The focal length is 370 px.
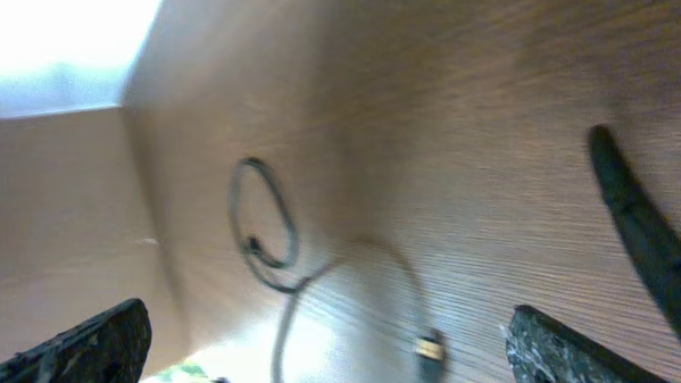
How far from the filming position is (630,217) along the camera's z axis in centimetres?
14.1

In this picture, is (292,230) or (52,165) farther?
(52,165)

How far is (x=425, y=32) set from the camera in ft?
0.629

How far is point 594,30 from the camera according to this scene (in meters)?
0.136

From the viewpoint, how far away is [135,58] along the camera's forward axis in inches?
29.54

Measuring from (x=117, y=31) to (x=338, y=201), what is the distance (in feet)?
1.837

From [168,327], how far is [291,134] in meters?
1.087

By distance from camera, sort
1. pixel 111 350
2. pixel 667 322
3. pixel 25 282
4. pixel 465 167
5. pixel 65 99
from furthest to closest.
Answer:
1. pixel 25 282
2. pixel 65 99
3. pixel 465 167
4. pixel 667 322
5. pixel 111 350

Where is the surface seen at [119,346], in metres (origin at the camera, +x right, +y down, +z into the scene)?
(-0.049, 0.034, 0.080)

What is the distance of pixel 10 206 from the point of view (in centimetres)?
95.0

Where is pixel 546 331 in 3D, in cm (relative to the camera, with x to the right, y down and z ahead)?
(4.5, 3.0, 8.1)

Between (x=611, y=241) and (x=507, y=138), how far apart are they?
0.059 meters

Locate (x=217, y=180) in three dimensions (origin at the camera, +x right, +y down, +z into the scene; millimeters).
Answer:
(-176, -16, 524)

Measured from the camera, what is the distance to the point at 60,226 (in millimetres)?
1007

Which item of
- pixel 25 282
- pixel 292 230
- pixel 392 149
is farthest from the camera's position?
pixel 25 282

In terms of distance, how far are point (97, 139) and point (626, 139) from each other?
48.39 inches

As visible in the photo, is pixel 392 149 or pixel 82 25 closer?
pixel 392 149

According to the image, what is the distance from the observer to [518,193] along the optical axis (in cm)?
17.4

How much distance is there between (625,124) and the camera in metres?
0.136

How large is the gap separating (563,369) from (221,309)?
0.718 metres

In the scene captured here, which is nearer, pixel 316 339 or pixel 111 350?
pixel 111 350

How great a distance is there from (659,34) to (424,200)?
0.420ft

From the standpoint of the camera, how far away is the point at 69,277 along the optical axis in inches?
40.16
